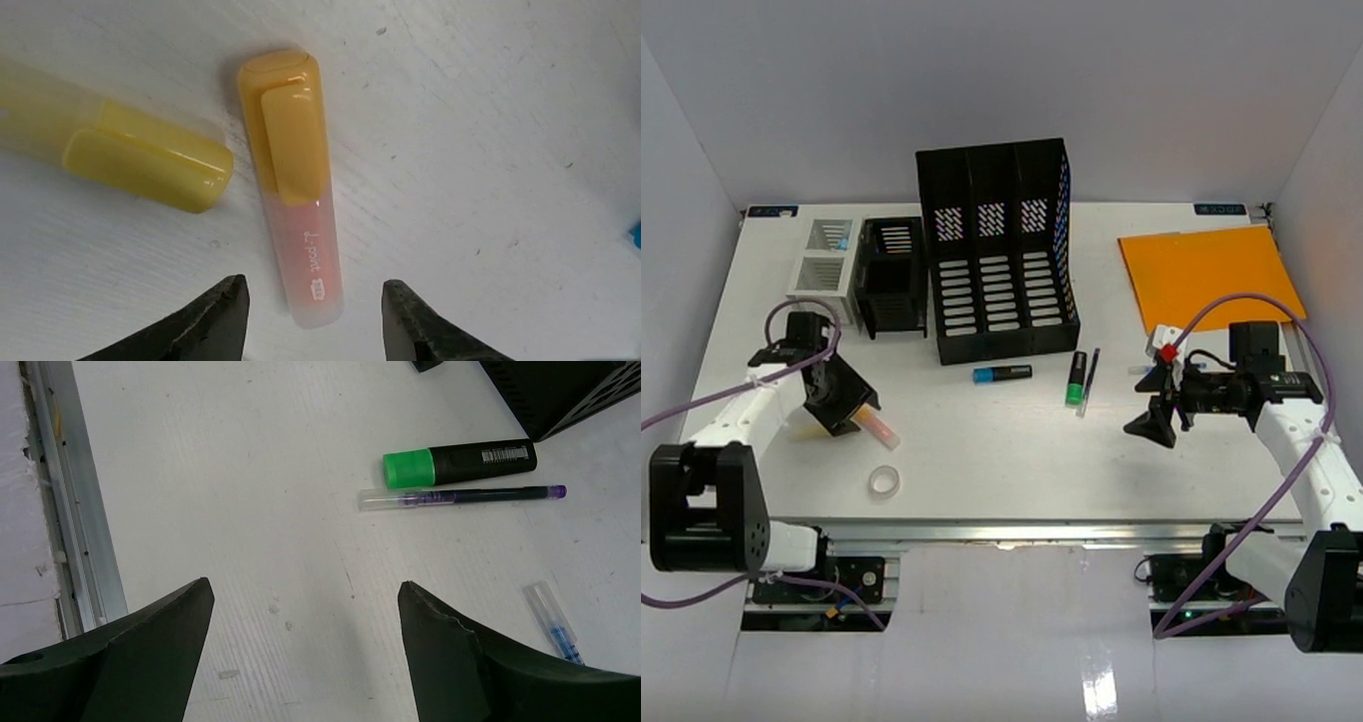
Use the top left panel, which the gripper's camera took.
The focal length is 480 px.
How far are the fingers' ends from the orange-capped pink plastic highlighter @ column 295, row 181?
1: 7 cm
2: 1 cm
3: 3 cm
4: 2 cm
3: 3 cm
